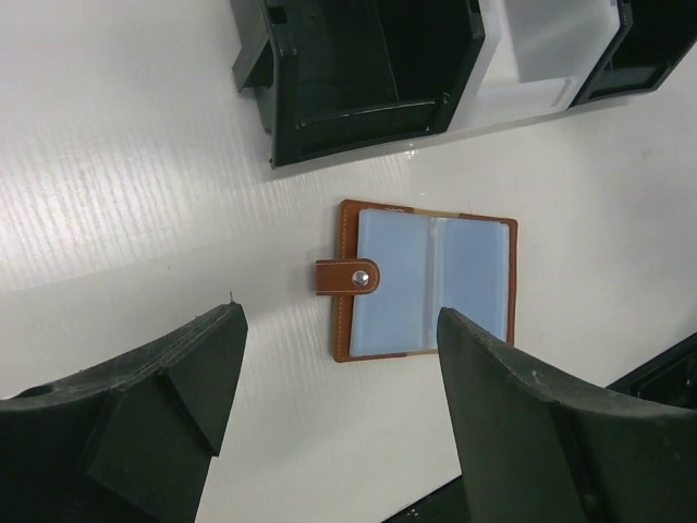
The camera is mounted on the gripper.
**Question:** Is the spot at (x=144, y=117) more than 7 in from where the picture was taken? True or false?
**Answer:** true

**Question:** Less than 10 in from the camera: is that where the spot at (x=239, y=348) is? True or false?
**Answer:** true

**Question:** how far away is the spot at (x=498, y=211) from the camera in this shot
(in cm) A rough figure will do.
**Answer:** about 34 cm

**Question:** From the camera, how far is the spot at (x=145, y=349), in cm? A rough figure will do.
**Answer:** about 10 cm

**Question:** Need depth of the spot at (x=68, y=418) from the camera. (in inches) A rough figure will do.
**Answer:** about 2 in

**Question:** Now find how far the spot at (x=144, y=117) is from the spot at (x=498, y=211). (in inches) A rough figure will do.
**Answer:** about 10 in

